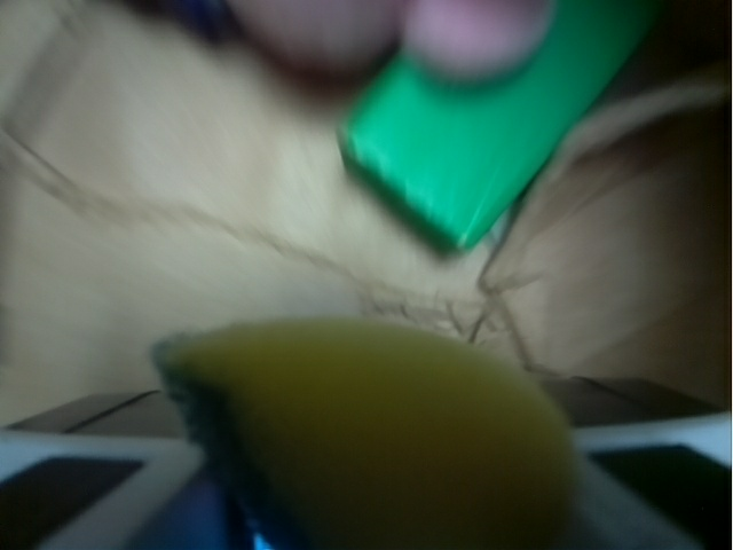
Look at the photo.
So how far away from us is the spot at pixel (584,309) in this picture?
7.6 cm
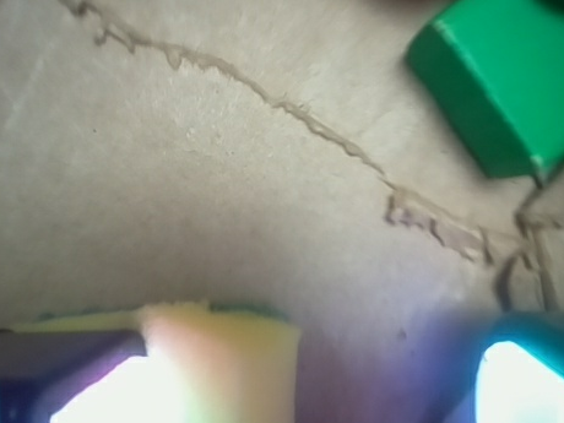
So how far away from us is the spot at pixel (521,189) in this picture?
7.4 cm
